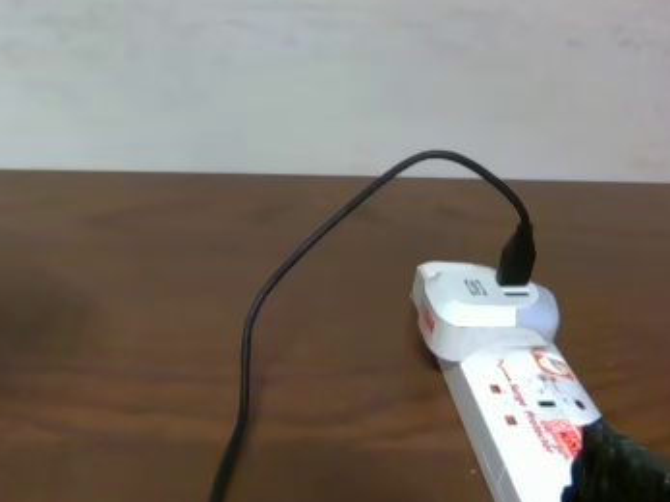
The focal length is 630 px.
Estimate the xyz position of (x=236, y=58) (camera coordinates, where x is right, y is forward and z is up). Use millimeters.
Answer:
(-88, 551, 169)

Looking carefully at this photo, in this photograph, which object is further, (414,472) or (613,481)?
(414,472)

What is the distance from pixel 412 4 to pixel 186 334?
0.346 m

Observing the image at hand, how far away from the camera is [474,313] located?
0.345 m

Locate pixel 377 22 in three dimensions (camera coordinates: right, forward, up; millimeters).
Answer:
(34, 552, 195)

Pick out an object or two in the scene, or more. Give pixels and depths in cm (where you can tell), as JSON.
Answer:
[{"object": "cable", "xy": [246, 379]}, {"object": "pale wall", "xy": [207, 43], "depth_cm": 54.2}]

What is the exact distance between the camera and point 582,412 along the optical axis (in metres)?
0.317

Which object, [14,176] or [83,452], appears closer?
[83,452]

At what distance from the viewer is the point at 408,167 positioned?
619 mm

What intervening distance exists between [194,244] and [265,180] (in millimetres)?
137

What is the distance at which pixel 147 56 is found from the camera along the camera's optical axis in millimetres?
541

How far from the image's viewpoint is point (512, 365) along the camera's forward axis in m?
0.338

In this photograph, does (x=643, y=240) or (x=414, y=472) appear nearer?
(x=414, y=472)

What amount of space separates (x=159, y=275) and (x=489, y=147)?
0.345 meters

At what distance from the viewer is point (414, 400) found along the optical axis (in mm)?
354

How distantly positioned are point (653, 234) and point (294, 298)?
0.320 meters

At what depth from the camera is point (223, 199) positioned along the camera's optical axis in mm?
553

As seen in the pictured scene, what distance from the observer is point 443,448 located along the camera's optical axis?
1.066 feet
